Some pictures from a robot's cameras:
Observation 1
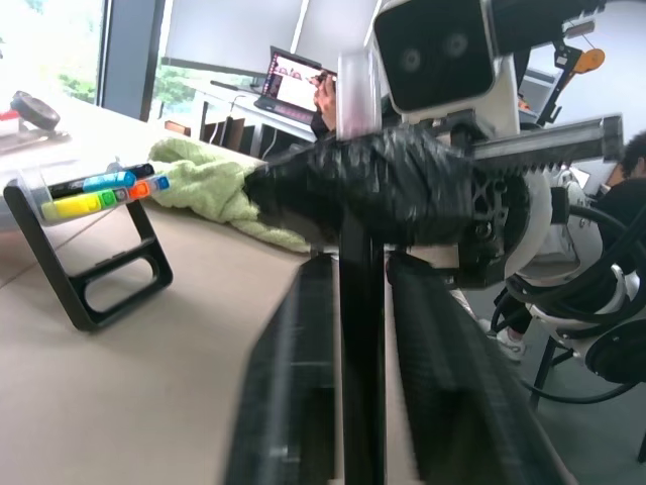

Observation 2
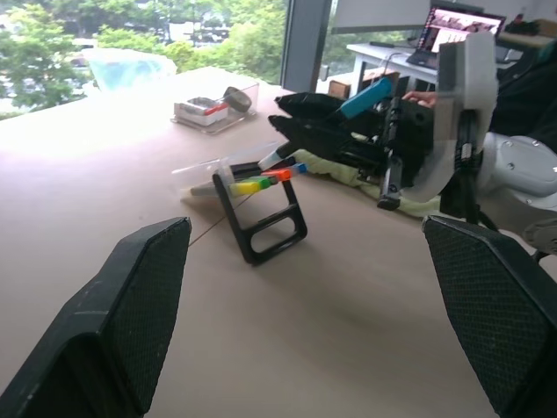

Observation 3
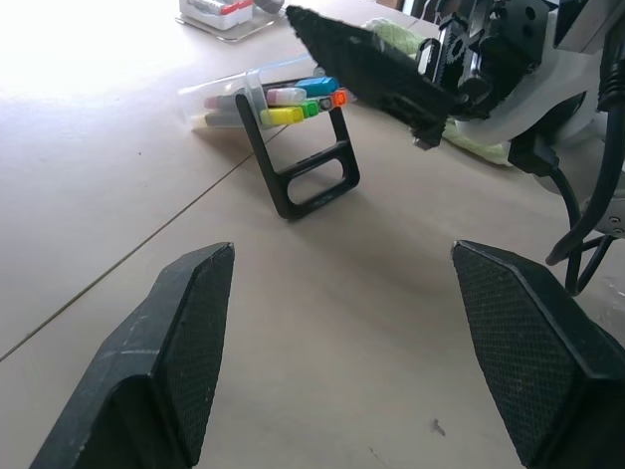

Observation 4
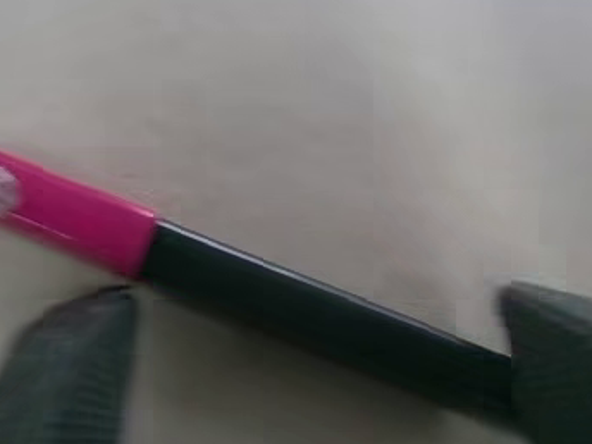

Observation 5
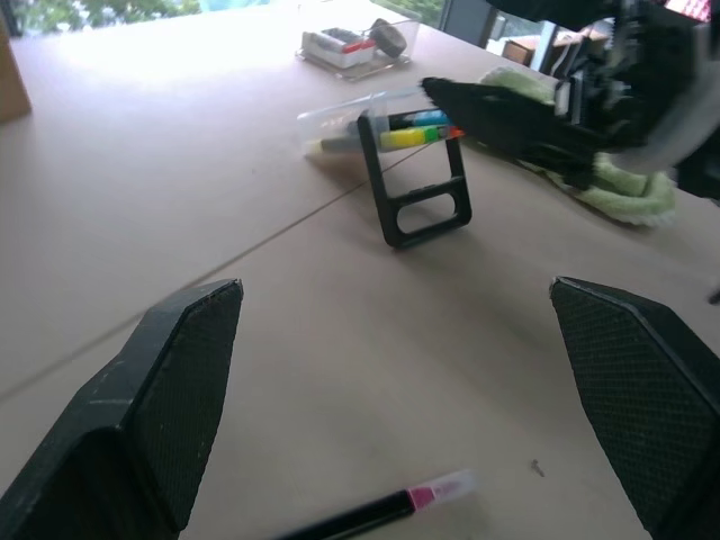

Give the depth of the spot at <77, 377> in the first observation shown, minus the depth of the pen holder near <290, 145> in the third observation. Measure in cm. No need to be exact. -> -13 cm
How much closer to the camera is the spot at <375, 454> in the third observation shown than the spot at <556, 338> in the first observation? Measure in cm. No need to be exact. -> 9 cm
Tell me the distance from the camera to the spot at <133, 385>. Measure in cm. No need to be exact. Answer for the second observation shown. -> 6 cm
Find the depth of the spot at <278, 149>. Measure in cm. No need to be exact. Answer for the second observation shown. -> 30 cm
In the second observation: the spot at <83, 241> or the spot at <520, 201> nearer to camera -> the spot at <520, 201>
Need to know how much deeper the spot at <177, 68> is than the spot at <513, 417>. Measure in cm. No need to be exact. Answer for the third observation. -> 32 cm
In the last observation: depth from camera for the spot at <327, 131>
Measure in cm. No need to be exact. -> 33 cm
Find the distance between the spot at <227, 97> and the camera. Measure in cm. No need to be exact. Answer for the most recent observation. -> 42 cm
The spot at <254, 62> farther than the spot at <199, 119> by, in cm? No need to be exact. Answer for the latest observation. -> 11 cm
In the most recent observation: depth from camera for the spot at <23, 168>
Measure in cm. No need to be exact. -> 31 cm
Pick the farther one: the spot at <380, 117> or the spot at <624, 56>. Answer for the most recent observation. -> the spot at <380, 117>
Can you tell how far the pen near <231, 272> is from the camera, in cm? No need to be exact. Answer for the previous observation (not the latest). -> 10 cm
